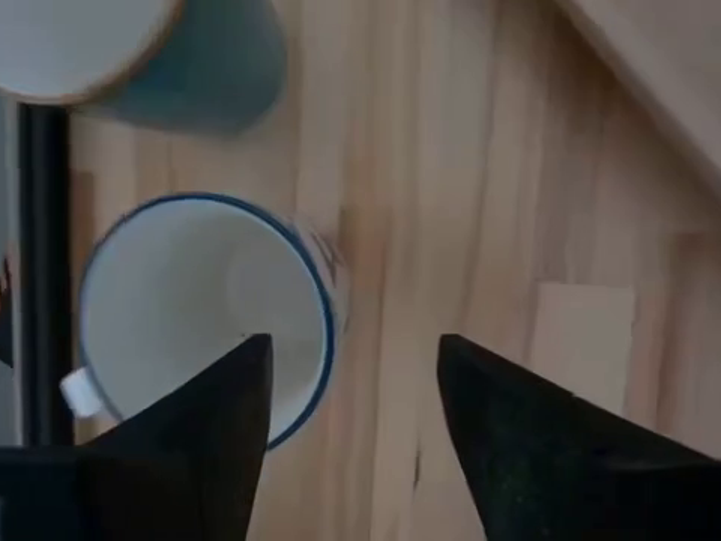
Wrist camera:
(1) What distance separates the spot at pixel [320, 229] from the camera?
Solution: 23.3 cm.
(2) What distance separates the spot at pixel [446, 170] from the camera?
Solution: 22.4 cm.
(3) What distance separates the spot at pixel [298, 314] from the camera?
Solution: 23.7 cm.
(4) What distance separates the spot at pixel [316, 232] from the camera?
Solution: 23.3 cm.
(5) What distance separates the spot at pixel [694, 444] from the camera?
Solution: 22.2 cm.
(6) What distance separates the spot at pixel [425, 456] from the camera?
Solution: 23.7 cm.
